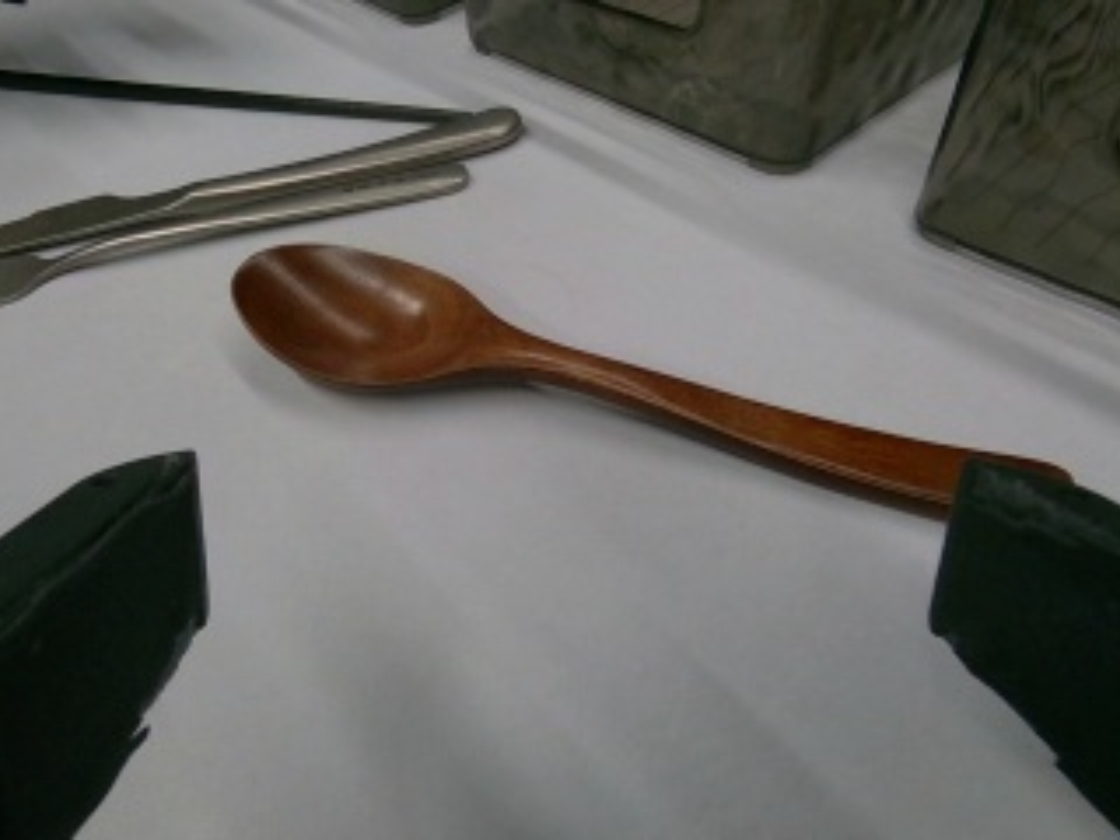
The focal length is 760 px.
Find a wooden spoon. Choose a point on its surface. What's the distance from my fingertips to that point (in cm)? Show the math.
Where the fingertips would meet: at (548, 478), depth ≈ 11.2 cm
Wooden spoon: at (484, 344), depth ≈ 17.0 cm
Forward = object depth − fingertip depth = 17.0 − 11.2 = 5.8 cm
Right of the fingertips ≈ -1.0 cm
Down from the fingertips ≈ -2.6 cm
Distance = √(forward² + right² + down²) = √(5.8² + (-1.0)² + (-2.6)²) = 6.4 cm
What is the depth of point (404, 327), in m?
0.175
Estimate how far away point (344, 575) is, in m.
0.147
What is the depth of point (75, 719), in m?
0.061
